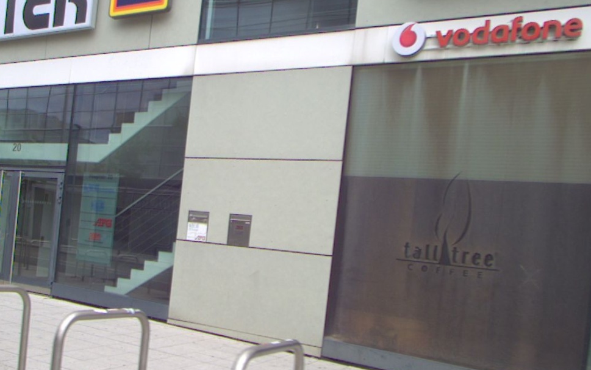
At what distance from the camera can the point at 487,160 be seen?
24.9 feet

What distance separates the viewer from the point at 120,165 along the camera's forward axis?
1101cm

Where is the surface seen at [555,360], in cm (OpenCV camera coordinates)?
(288, 190, 696)

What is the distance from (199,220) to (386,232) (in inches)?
113

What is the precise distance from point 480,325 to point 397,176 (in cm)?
202

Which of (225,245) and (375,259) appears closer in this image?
(375,259)

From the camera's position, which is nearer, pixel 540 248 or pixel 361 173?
pixel 540 248

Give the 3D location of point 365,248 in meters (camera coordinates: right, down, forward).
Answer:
(0.89, 0.81, 7.99)

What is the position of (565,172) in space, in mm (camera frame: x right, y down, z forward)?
(2974, -104, 7240)

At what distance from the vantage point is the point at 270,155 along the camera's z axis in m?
8.71

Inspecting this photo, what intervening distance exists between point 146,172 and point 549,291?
756cm

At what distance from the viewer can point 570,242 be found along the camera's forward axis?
7089 millimetres

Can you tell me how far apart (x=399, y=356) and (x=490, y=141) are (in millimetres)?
2711

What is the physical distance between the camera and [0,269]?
12.2 meters

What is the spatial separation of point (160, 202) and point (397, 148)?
10852 mm

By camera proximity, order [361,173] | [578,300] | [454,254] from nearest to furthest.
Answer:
[578,300], [454,254], [361,173]

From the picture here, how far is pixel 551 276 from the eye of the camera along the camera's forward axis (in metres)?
7.12

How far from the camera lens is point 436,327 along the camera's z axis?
295 inches

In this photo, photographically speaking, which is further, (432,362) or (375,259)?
(375,259)

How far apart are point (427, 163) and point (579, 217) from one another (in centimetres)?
177

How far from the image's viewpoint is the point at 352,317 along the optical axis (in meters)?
7.94

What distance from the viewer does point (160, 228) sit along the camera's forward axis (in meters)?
17.6

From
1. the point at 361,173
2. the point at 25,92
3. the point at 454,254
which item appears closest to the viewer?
the point at 454,254
